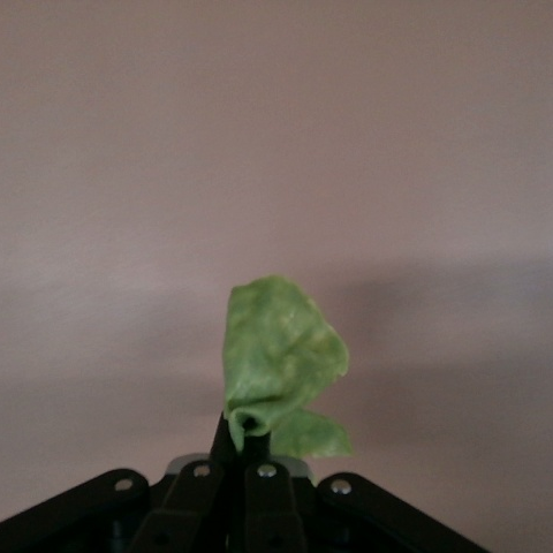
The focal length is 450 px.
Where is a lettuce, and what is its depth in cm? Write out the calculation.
Pixel: (280, 371)
Endpoints: (223, 368), (347, 364)
Size in the image = sqrt((347 - 223)^2 + (368 - 364)^2) = 124 px
Physical size: about 4.8 cm
Distance from the camera = focal length * physical size / size in the image = 450 * 4.8 / 124 = 17.4 cm
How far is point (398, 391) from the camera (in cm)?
28.1
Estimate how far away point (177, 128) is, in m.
0.289
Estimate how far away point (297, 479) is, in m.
0.123
